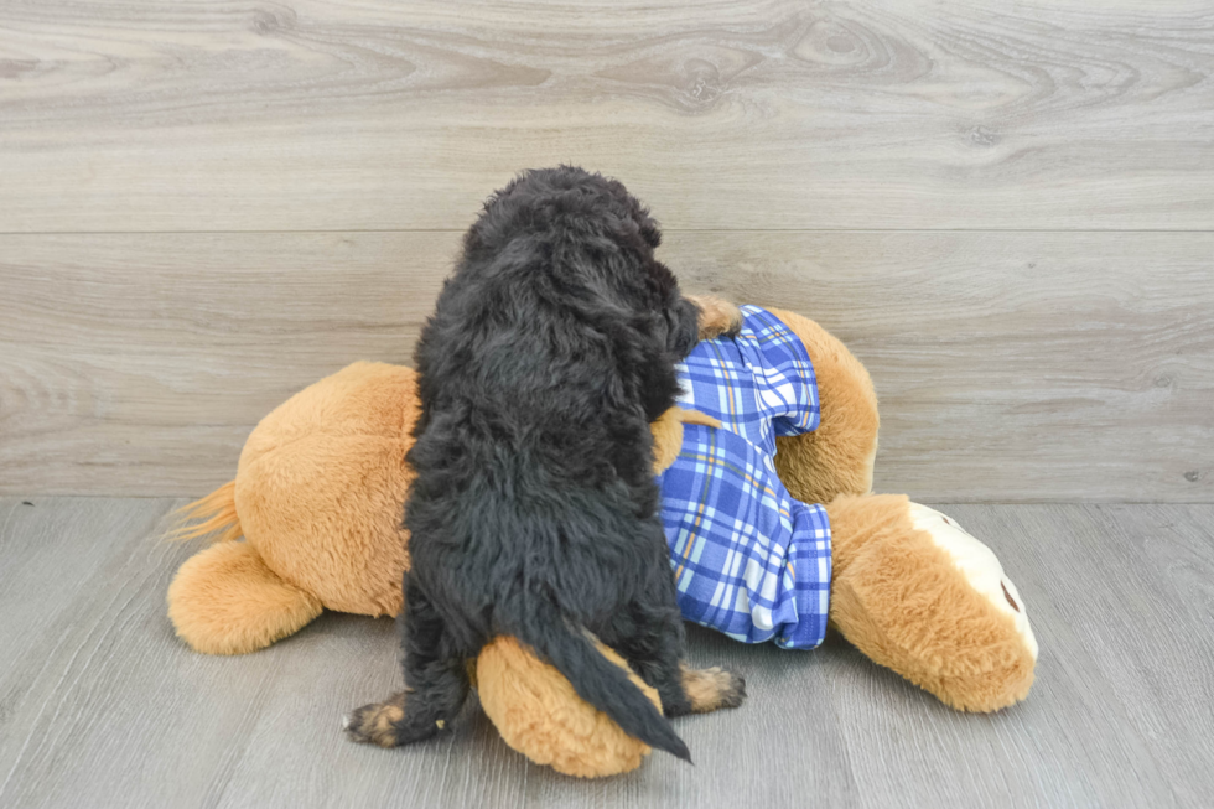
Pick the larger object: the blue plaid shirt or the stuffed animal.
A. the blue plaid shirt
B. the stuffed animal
B
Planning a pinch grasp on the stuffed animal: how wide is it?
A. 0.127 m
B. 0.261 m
B
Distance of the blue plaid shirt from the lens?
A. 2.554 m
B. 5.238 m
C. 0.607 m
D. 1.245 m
C
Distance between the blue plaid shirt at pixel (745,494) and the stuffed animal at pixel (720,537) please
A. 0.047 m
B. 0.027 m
B
